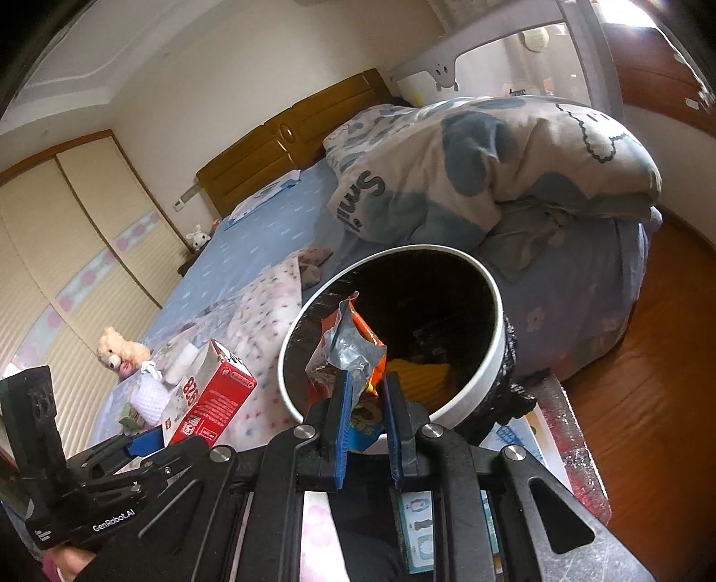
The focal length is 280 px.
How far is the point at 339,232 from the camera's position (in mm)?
690

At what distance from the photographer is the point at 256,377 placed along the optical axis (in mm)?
285

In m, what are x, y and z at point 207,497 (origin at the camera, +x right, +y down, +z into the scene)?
(-0.037, 0.045, 0.046)

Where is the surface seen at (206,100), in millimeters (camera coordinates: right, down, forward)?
(-1367, -1795, 1593)

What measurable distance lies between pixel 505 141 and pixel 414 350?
293mm

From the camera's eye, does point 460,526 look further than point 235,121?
No

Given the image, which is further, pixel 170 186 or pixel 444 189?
pixel 170 186

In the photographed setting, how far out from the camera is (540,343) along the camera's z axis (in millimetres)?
417

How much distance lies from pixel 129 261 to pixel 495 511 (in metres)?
2.537

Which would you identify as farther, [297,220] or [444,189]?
[297,220]

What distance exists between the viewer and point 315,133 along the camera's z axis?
1.891 meters

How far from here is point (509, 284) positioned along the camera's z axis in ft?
1.267

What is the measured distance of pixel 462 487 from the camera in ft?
0.168

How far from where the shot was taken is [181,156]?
184.7cm

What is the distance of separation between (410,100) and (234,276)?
1.725 metres

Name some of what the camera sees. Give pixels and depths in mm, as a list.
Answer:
- snack wrapper (351,345): 127 mm
- bin (470,264): 226 mm

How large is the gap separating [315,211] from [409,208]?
669mm

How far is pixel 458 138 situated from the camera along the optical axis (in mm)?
301
